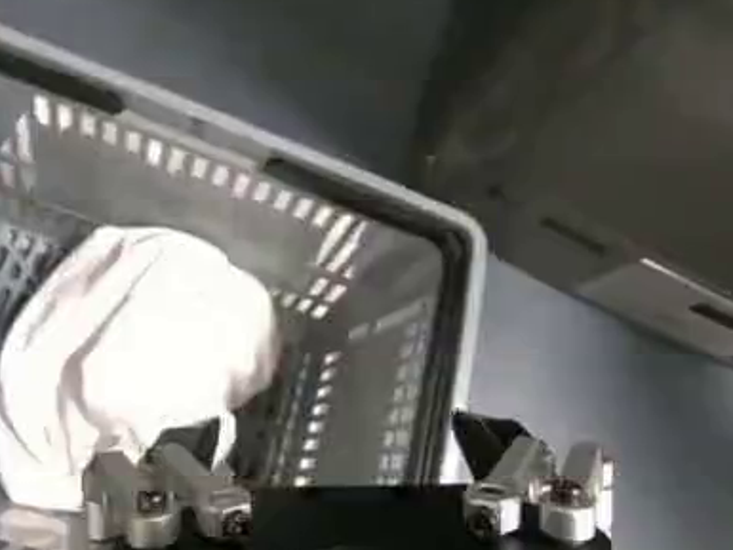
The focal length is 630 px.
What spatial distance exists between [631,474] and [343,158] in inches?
20.09

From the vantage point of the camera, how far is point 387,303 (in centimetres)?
55.3

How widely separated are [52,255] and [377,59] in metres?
0.47

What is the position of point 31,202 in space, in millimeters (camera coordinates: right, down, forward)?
(-307, -66, 548)

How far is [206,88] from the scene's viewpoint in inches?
28.48

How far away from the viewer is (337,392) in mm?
585

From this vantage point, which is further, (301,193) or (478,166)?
(478,166)

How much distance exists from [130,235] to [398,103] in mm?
407

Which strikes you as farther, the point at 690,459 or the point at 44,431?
the point at 690,459

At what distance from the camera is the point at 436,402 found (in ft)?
1.46

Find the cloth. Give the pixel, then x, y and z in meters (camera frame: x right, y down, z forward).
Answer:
(134, 347), at (-0.197, 0.061, 0.516)

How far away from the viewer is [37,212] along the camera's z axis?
558 millimetres

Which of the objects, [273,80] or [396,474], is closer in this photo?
[396,474]

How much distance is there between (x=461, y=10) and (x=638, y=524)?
2.311 feet

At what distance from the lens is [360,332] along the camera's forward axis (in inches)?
22.96

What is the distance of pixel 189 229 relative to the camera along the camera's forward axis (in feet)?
1.80

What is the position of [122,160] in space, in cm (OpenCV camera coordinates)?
(-19.4, -9.1, 48.3)

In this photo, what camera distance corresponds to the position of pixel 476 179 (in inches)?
28.15
